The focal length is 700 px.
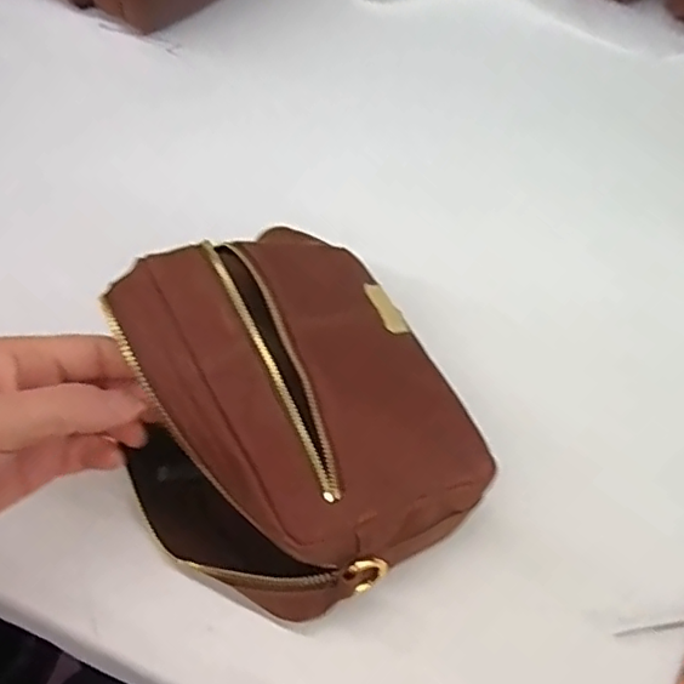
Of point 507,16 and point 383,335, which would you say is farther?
point 507,16

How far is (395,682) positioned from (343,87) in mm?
441

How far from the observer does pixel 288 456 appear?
0.916ft

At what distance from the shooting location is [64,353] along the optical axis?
0.964 ft

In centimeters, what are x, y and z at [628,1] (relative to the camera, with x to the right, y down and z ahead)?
(24.7, -29.2, 67.3)

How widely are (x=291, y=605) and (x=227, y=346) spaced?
120 millimetres

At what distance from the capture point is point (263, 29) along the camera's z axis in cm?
61.2

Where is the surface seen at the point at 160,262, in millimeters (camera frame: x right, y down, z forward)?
(-82, -35, 313)

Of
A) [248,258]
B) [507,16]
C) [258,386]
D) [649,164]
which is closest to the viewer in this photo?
[258,386]

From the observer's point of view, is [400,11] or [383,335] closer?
[383,335]

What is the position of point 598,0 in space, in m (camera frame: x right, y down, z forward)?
(0.217, -0.289, 0.662)

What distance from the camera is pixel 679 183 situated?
1.756ft

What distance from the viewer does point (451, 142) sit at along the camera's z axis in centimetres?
54.5

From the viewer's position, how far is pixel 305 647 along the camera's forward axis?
1.028ft

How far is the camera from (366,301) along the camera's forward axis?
32.9 centimetres

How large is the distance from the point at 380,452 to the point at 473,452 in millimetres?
48

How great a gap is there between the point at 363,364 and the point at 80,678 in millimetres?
892

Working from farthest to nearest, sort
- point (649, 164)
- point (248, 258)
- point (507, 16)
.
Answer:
point (507, 16) > point (649, 164) > point (248, 258)

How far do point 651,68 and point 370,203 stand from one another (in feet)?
0.87

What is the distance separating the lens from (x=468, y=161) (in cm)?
53.7

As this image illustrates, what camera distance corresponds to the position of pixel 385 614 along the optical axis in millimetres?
331

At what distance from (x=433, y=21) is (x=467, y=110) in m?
0.11
